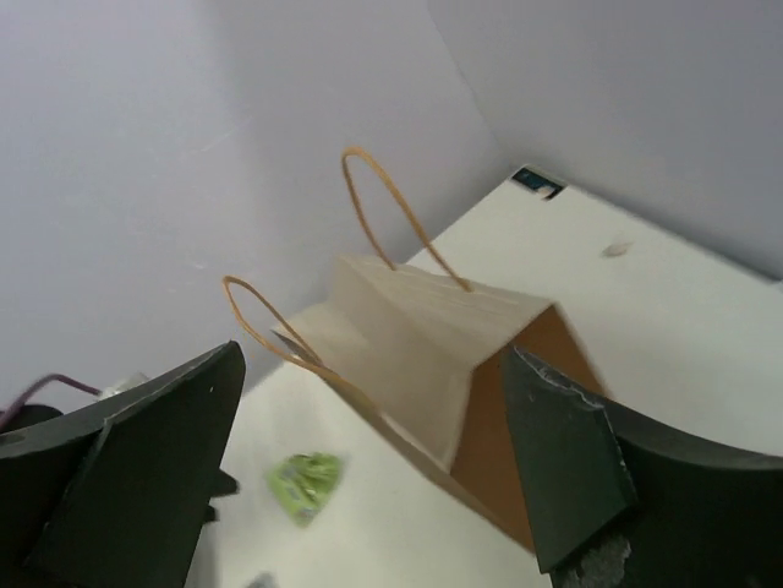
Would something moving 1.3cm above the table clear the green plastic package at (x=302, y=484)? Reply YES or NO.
NO

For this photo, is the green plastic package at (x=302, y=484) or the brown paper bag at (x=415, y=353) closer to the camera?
the brown paper bag

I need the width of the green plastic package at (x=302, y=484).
9.4cm

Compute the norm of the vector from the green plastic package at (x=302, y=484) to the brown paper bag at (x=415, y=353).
41.0cm

